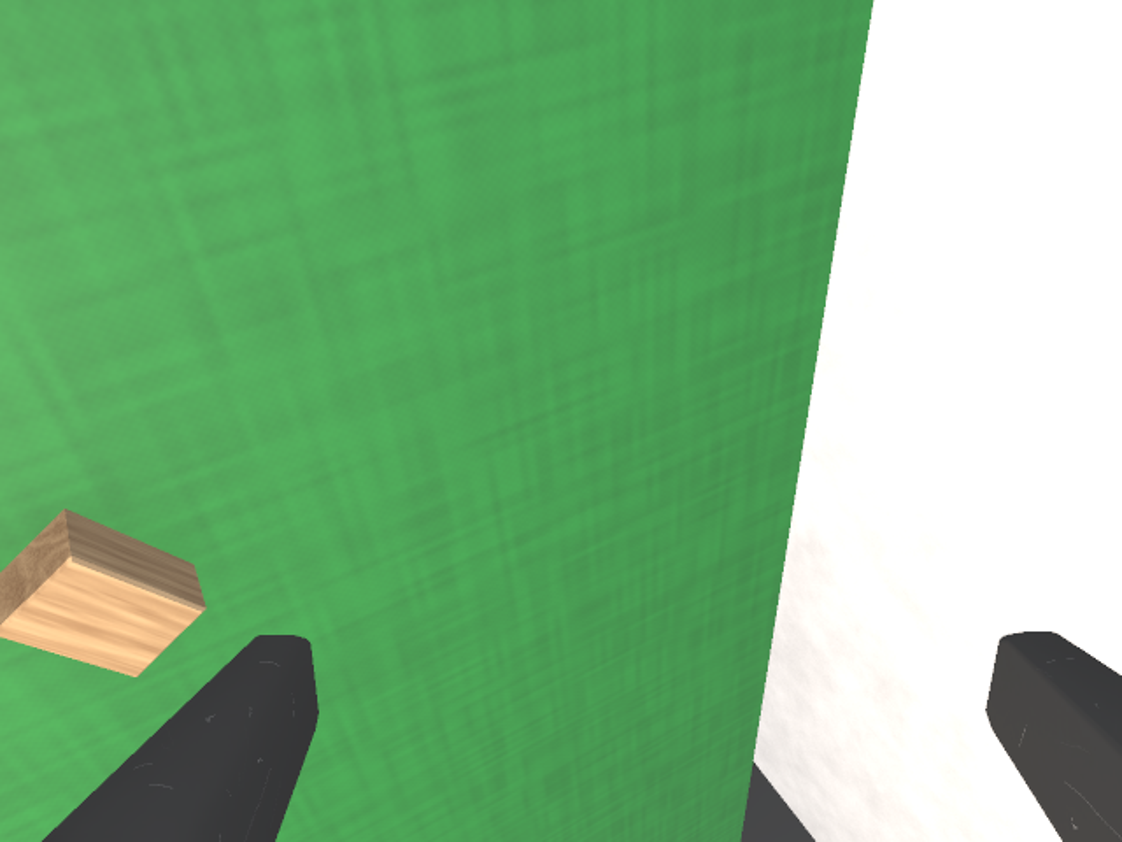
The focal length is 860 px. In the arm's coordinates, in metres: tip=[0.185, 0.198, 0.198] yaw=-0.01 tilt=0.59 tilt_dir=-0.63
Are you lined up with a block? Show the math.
Block: at (97, 595)
Where the gripper would land: (309, 214)
Offset right in the image ≈ -0.066 m
Offset up in the image ≈ -0.070 m
Image right, in the arm's axes = (cos(yaw), sin(yaw)) = (cos(-0.01), sin(-0.01)) = (1.000, -0.010)
Image up, in the arm's axes = (-sin(yaw), cos(yaw)) = (0.010, 1.000)
Move = offset right × image right + offset up × image up = -0.066 × (1.000, -0.010) + (-0.070) × (0.010, 1.000) = (-0.067, -0.069) m
Goal = tip + move = (0.185, 0.198) + (-0.067, -0.069) = (0.118, 0.129) m
Length of the move = √((-0.067)² + (-0.069)²) = 0.096 m
Lined up (within 0.02 m)? 0.096 ≥ 0.02, so no
